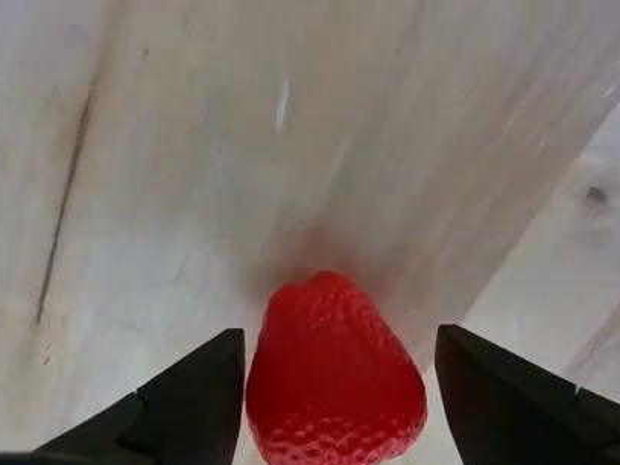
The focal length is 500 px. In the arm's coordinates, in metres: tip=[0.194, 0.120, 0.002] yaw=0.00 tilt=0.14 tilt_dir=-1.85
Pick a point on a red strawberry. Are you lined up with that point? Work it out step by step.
Red strawberry: pixel (335, 398)
Going straight down, the gripper lands at: (352, 353)
Gap right in the picture ≈ -0.004 m
Gap up in the picture ≈ 0.005 m (measured parallel to the ground, though from here the point appears below the landing spot)
Picture right, in the arm's axes = (cos(yaw), sin(yaw)) = (cos(0.00), sin(0.00)) = (1.000, 0.000)
Picture up, in the arm's axes = (-sin(yaw), cos(yaw)) = (0.000, 1.000)
Move = gap right × picture right + gap up × picture up = -0.004 × (1.000, 0.000) + 0.005 × (0.000, 1.000) = (-0.004, 0.005) m
Goal = tip + move = (0.194, 0.120) + (-0.004, 0.005) = (0.190, 0.125) m
Length of the move = √((-0.004)² + 0.005²) = 0.006 m
Lined up (within 0.02 m)? 0.006 < 0.02, so yes
